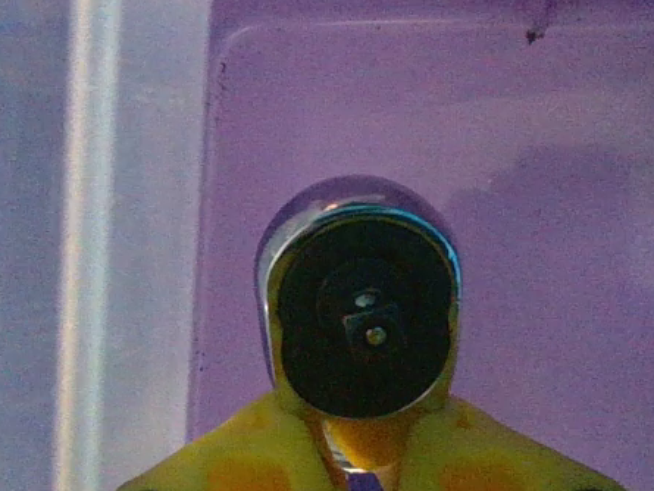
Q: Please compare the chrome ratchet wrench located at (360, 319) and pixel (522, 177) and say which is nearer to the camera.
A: The chrome ratchet wrench located at (360, 319)
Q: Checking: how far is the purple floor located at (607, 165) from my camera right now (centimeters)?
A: 12.9 cm
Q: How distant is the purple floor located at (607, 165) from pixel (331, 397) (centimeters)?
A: 9.0 cm
